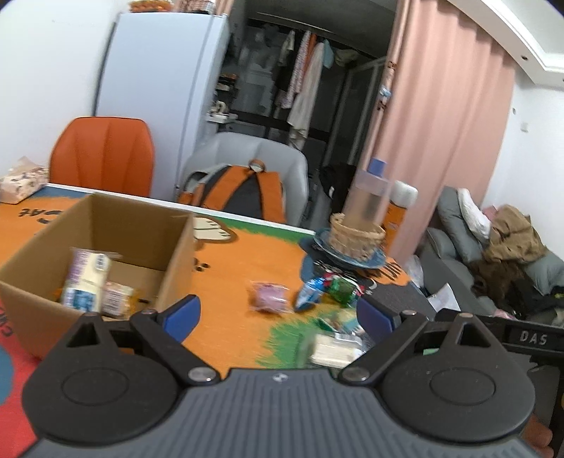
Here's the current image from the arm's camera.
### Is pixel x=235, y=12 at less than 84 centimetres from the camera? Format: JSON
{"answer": false}

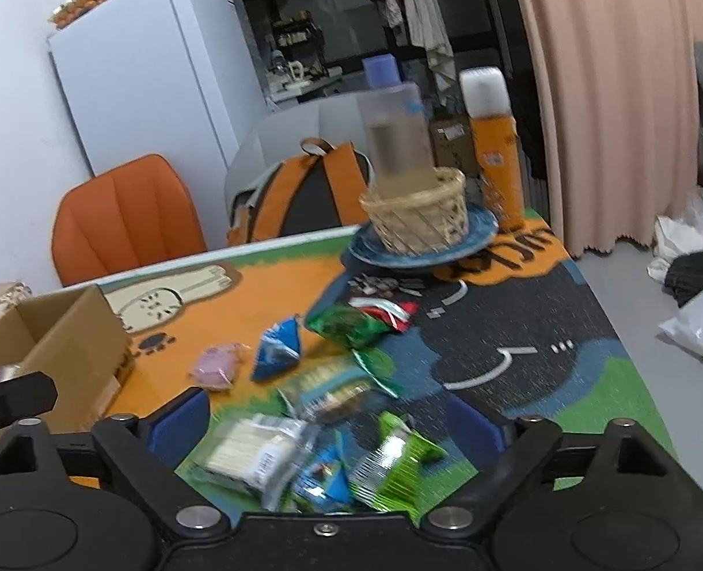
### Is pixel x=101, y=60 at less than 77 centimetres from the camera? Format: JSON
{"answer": false}

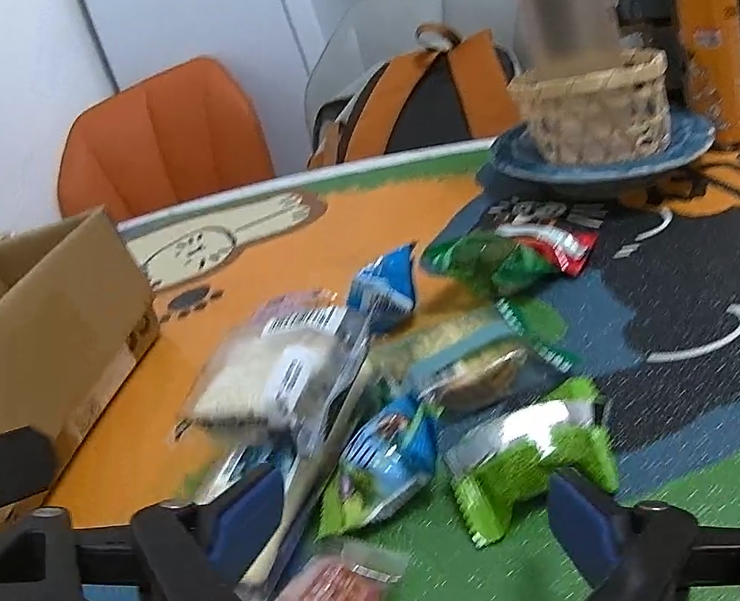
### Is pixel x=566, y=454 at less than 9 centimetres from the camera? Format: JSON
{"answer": false}

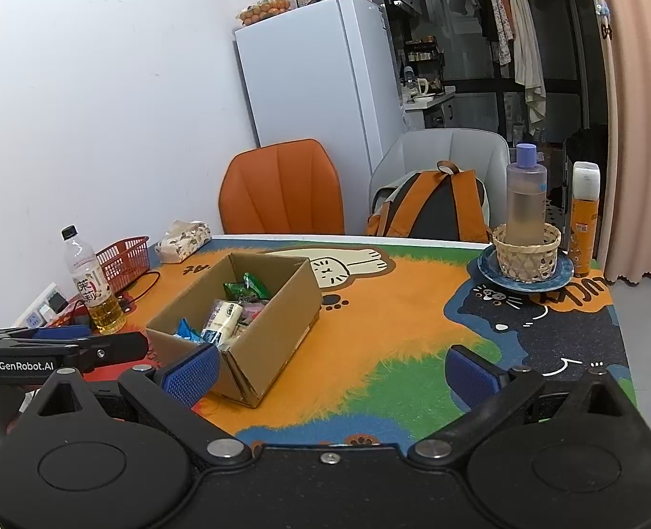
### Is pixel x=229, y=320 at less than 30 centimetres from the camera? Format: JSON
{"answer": false}

